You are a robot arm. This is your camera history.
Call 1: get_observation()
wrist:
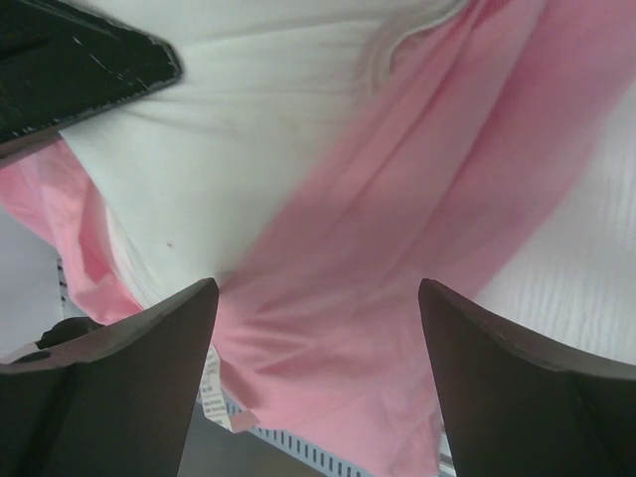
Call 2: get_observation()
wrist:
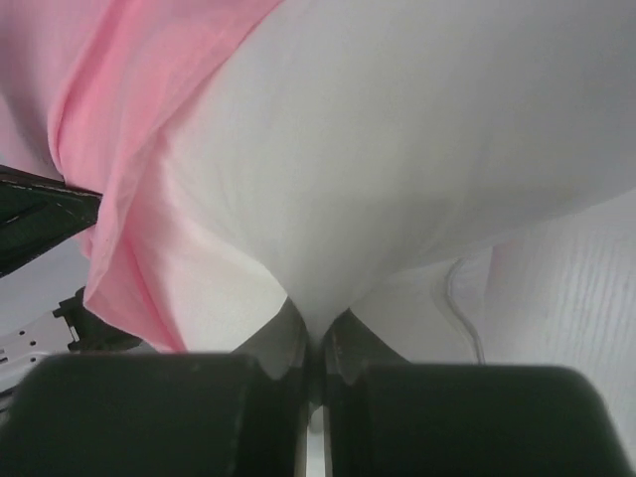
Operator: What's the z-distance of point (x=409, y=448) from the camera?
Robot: roughly 2.9 centimeters
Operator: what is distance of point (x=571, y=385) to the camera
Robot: roughly 3.2 centimeters
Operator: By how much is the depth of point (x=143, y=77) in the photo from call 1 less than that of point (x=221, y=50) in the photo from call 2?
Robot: 7.6 centimeters
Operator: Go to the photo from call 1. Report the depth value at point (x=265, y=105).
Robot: roughly 14.0 centimeters
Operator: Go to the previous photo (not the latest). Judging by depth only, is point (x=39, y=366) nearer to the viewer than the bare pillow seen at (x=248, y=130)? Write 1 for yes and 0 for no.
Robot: 1
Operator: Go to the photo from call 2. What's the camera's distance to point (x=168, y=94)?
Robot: roughly 21.3 centimeters
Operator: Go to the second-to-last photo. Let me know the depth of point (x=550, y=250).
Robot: roughly 26.3 centimeters
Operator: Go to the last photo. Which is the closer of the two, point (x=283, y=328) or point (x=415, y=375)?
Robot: point (x=415, y=375)
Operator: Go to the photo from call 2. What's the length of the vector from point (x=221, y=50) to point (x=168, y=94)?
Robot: roughly 3.8 centimeters
